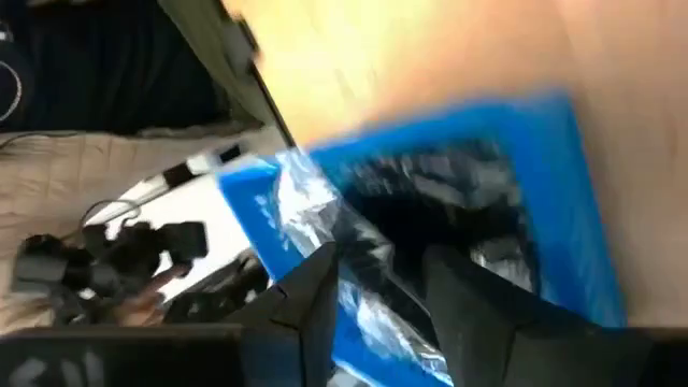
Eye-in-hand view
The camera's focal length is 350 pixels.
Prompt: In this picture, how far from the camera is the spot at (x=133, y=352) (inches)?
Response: 1.4 in

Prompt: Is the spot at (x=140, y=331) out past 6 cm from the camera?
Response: nope

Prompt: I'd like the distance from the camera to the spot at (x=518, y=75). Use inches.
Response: 4.5 in

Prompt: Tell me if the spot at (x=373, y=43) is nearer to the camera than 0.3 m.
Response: yep

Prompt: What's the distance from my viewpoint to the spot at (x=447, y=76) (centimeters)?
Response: 13.5 cm

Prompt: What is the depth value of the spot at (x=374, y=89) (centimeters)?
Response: 17.3 cm

